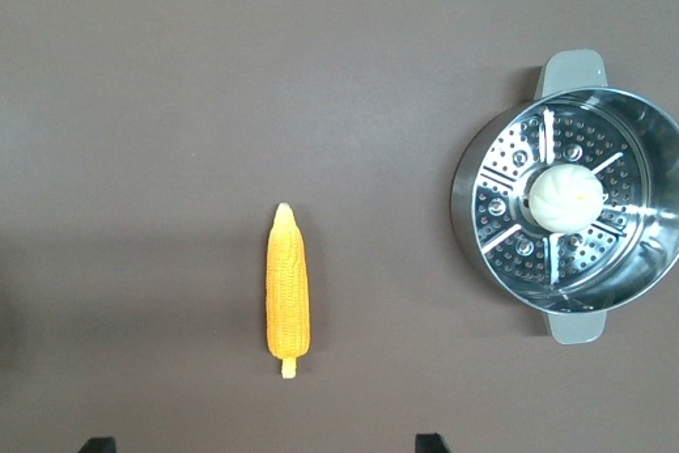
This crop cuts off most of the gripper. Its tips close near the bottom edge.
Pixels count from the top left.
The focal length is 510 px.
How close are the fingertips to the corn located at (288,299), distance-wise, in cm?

Approx. 41.4 centimeters

